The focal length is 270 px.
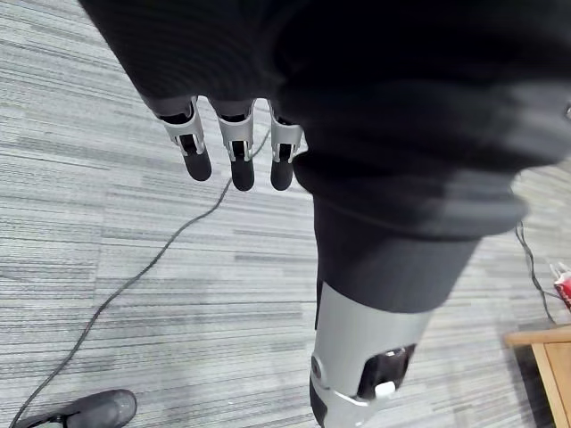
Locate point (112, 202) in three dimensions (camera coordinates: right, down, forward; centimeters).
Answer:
(-42.2, -4.5, 63.3)

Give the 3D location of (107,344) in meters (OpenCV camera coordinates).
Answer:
(-0.360, 0.238, 0.524)

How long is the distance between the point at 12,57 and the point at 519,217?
104.1 centimetres

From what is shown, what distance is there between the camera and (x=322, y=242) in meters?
0.068

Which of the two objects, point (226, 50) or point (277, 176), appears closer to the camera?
point (226, 50)

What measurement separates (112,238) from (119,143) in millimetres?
252

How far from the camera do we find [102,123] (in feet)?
2.254

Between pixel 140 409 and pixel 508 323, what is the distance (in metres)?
1.229

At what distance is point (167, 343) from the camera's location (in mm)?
556

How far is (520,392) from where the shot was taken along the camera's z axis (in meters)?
0.920

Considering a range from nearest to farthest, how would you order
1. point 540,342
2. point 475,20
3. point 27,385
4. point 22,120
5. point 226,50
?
1. point 475,20
2. point 226,50
3. point 27,385
4. point 22,120
5. point 540,342

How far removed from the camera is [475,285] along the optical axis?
1.024m

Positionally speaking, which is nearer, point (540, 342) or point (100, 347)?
point (100, 347)

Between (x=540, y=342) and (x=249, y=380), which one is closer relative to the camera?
(x=249, y=380)

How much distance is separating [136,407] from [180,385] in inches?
3.22

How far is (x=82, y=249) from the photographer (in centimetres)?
58.1

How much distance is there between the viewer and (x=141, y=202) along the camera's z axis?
2.162 ft

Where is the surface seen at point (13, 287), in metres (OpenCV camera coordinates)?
(-0.541, 0.127, 0.517)

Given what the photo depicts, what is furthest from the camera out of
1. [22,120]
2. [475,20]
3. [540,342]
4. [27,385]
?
[540,342]

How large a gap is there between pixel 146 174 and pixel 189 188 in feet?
0.348

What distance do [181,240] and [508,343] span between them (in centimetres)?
117.7

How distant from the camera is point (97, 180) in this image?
0.636 meters

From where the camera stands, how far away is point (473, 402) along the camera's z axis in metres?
0.816
